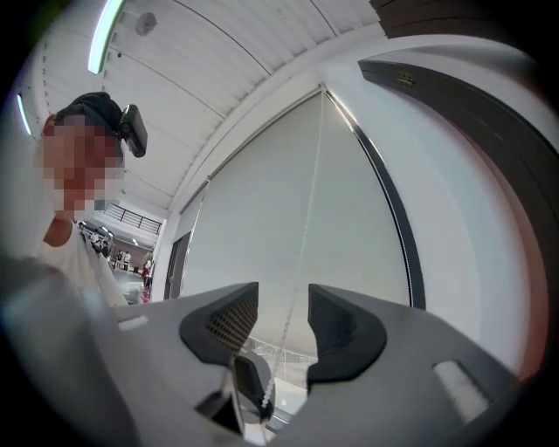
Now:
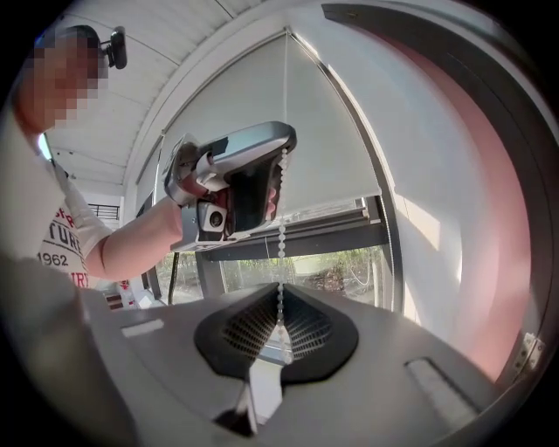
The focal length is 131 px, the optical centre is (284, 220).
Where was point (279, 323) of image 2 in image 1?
on the gripper
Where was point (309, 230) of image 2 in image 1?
hidden
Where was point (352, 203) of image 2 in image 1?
hidden
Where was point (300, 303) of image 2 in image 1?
on the gripper
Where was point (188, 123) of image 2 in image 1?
[229, 180]
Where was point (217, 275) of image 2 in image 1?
hidden
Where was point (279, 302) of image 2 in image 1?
on the gripper
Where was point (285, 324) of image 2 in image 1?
on the gripper
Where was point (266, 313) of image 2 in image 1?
on the gripper
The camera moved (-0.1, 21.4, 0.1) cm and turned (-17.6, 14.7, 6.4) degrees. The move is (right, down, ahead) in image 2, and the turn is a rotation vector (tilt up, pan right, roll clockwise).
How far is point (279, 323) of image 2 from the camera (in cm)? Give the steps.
Same point in image 1: it moves with the camera, so can't triangulate
Depth ≈ 9.7 cm
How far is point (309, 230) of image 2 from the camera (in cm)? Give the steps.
Same point in image 1: hidden, so can't triangulate
Depth ≈ 45.6 cm
